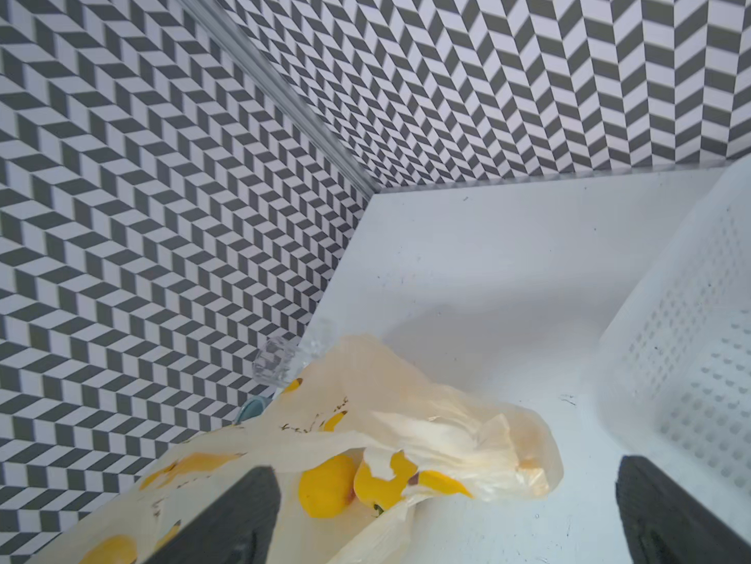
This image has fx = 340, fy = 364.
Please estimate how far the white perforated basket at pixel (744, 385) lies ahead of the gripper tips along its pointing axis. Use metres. 0.167 meters.
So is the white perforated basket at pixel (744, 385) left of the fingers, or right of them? Right.
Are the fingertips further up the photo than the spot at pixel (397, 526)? Yes.
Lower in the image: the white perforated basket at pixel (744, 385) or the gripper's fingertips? The gripper's fingertips.
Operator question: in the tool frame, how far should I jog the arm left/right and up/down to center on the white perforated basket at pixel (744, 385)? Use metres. Right by 0.278 meters, down by 0.124 meters.
